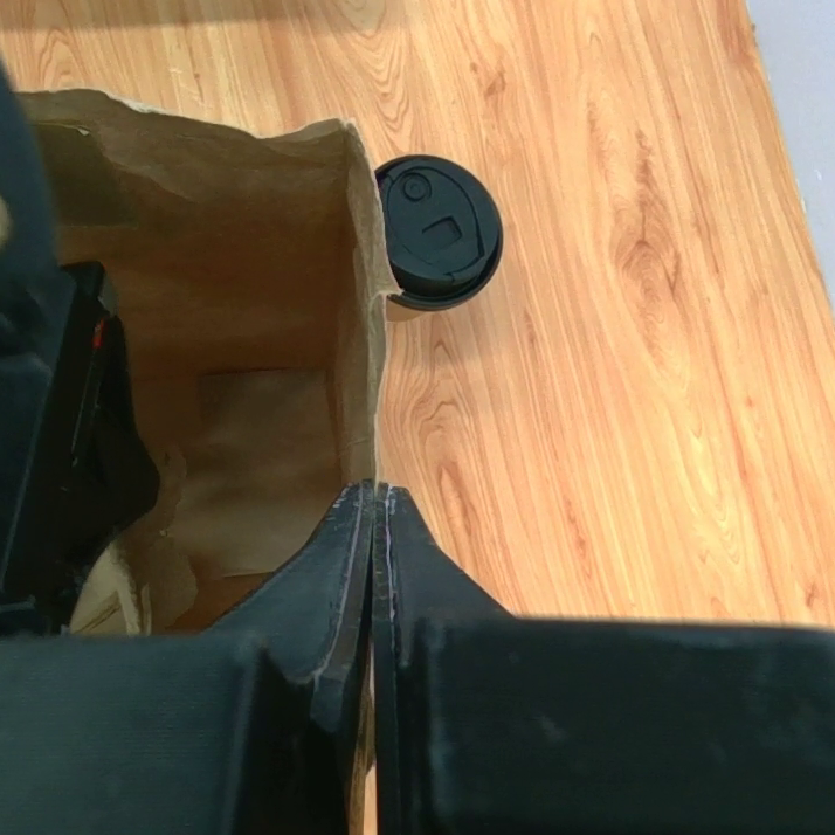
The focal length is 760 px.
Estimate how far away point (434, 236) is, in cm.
41.2
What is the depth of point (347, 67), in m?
0.527
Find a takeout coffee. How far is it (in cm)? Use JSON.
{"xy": [441, 233], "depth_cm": 41.4}
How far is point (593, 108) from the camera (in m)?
0.568
